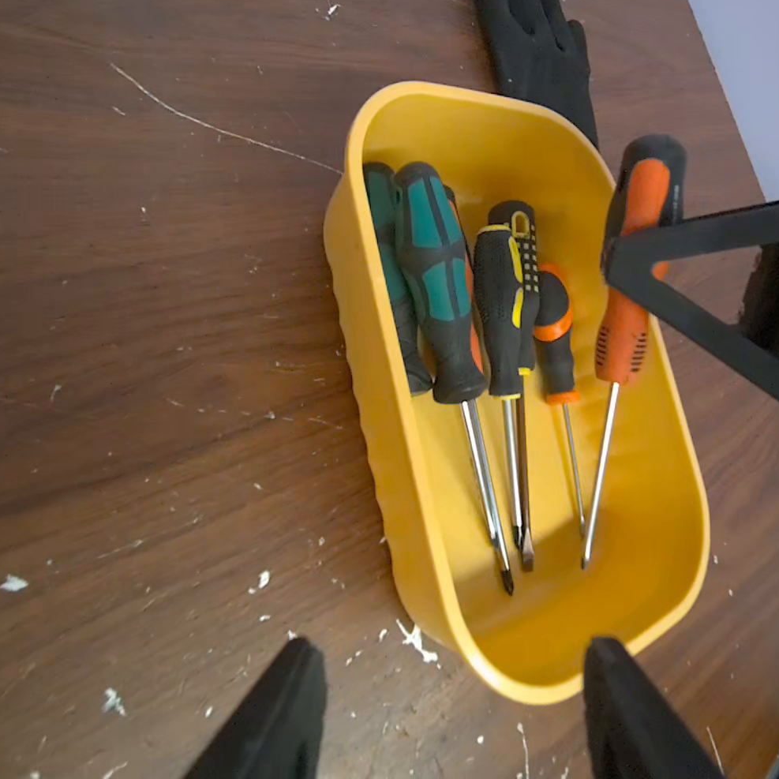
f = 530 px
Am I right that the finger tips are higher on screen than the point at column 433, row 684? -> yes
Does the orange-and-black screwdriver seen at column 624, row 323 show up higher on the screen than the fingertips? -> yes
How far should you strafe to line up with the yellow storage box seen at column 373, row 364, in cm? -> 3.0 left
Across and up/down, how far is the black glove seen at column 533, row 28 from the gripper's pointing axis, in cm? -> 6.1 right, 10.4 up
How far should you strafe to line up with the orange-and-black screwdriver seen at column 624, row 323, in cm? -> 6.7 right
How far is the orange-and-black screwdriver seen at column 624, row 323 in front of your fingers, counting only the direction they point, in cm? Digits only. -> 12.2
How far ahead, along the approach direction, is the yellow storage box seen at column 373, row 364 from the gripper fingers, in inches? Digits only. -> 4.9
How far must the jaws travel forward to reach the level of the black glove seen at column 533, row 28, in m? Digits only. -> 0.368
